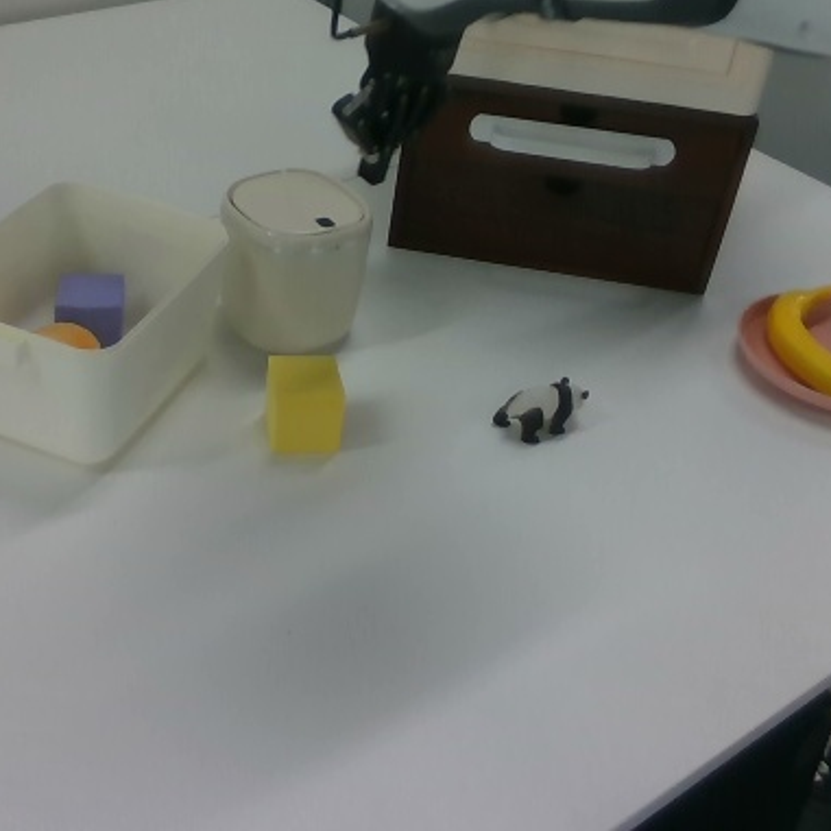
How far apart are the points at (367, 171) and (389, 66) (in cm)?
11.9
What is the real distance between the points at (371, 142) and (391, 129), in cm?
1.9
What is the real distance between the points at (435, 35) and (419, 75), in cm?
3.6
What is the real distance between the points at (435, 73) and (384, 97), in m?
0.046
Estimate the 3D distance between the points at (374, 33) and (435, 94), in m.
0.105
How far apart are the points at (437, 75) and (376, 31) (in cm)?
5.9
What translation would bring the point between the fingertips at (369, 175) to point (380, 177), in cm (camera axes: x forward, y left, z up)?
-0.7, -0.9, -0.3
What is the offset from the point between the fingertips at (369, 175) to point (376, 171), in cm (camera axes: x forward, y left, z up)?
-1.9, -0.5, 0.2
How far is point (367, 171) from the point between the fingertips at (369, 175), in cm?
2.1
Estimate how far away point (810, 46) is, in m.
0.729
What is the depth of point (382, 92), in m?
1.053
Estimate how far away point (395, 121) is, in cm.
108.3
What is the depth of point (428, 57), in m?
1.024
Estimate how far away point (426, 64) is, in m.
1.028
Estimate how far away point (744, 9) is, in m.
0.724
